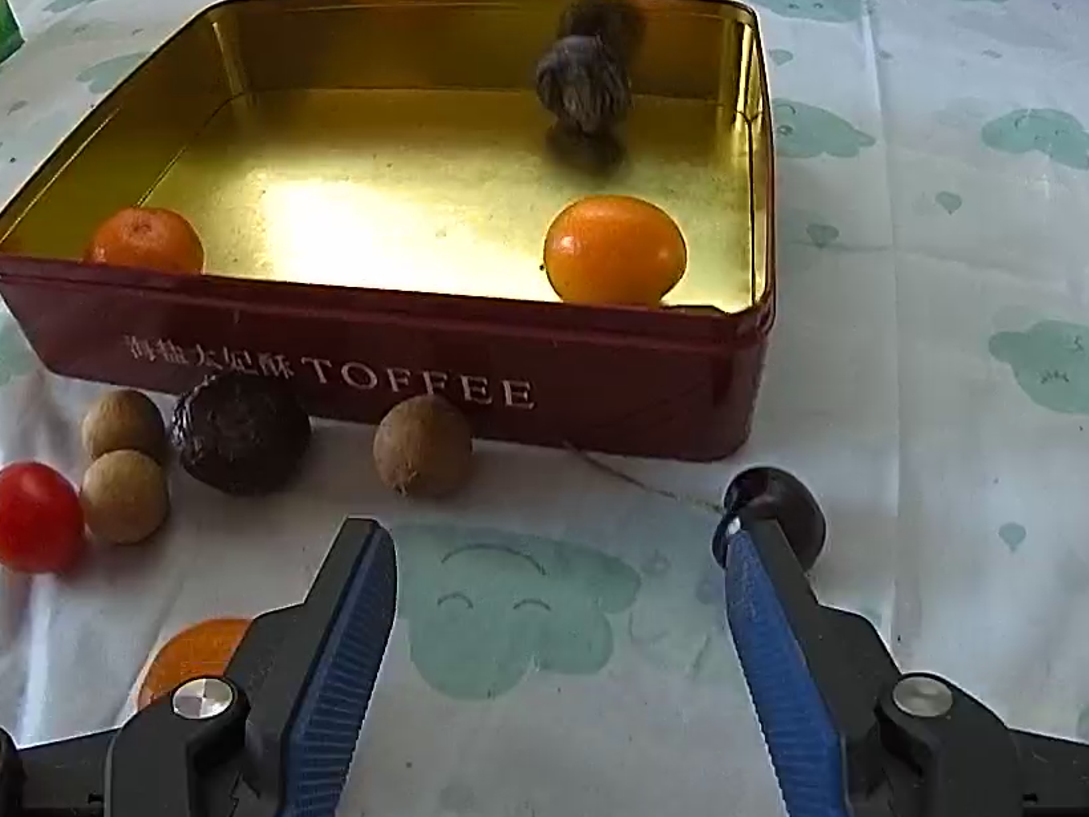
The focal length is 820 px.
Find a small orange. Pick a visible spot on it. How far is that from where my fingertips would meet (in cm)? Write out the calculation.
Where the fingertips would meet: pixel (567, 556), depth ≈ 12.9 cm
Small orange: pixel (611, 247), depth ≈ 22.6 cm
Forward = object depth - fingertip depth = 22.6 - 12.9 = 9.7 cm
Right of the fingertips ≈ 1.3 cm
Down from the fingertips ≈ -6.0 cm
Distance = √(forward² + right² + down²) = √(9.7² + 1.3² + (-6.0)²) = 11.5 cm
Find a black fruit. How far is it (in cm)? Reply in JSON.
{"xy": [242, 433], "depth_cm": 19.5}
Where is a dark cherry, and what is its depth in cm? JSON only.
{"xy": [765, 493], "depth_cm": 17.7}
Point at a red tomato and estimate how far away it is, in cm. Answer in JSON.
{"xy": [28, 505], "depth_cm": 17.4}
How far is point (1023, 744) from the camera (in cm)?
6.8
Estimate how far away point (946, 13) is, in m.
0.401
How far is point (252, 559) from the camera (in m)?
0.190
